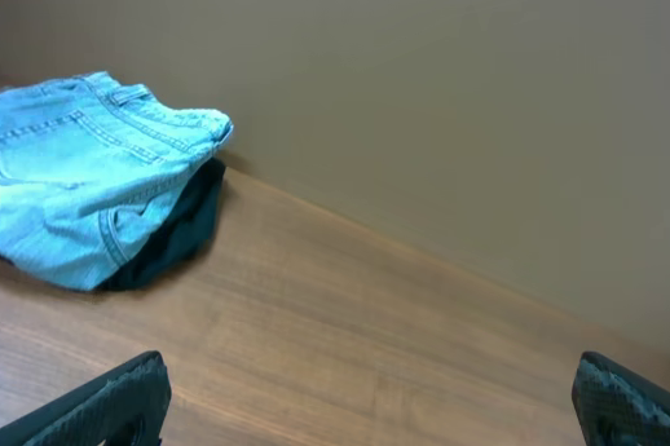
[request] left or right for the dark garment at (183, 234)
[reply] left
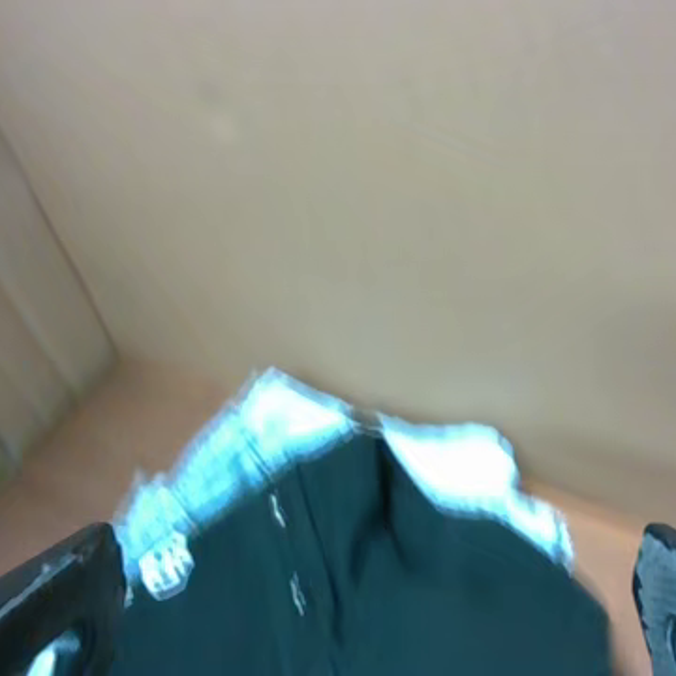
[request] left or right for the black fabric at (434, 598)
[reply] right
